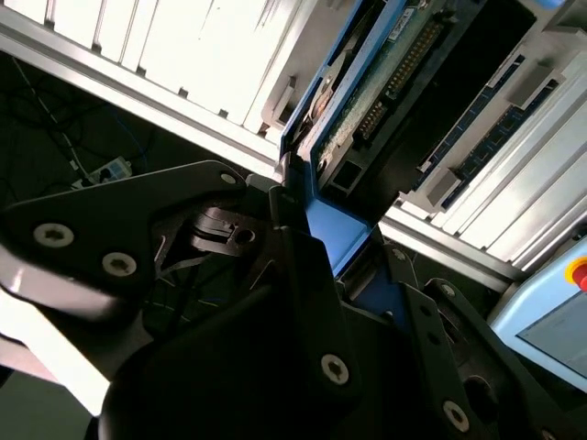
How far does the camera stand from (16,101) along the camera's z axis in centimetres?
116.5

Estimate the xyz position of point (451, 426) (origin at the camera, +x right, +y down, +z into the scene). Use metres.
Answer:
(0.030, 0.039, 0.067)

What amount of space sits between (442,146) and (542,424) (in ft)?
0.91

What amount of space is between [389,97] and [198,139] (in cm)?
26.8

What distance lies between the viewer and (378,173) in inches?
4.75

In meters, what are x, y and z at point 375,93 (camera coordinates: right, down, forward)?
(0.028, -0.042, 0.122)

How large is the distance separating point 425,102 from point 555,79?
0.856 ft

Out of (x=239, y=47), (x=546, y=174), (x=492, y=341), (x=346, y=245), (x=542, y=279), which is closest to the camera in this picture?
(x=492, y=341)

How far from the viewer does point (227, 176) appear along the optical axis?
0.11 m

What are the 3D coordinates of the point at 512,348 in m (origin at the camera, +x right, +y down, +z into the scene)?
(0.271, 0.161, 0.442)

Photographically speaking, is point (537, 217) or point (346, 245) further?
point (537, 217)

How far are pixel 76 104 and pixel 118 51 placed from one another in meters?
1.04

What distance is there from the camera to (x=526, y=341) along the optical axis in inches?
17.13

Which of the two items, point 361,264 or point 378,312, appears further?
point 361,264

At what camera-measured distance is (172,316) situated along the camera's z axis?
1.56m

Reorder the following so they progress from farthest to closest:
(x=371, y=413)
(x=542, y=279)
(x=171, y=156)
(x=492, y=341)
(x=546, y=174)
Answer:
(x=171, y=156) > (x=542, y=279) > (x=546, y=174) > (x=492, y=341) > (x=371, y=413)

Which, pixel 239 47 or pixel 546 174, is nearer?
pixel 239 47

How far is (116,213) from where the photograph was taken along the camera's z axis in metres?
0.08

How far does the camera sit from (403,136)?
0.11m

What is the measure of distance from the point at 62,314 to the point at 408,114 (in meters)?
0.10

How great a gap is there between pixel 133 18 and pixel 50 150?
3.869 feet

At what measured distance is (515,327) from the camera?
42.2 centimetres

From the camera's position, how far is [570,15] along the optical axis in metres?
0.27
